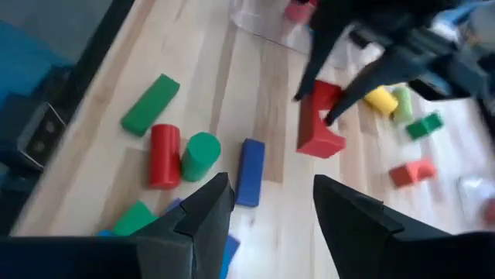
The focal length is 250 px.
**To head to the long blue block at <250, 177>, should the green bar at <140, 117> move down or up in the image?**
Down.

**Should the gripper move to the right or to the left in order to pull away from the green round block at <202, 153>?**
Right.

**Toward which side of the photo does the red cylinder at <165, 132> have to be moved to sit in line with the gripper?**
Right.

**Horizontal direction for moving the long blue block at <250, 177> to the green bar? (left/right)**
Left.

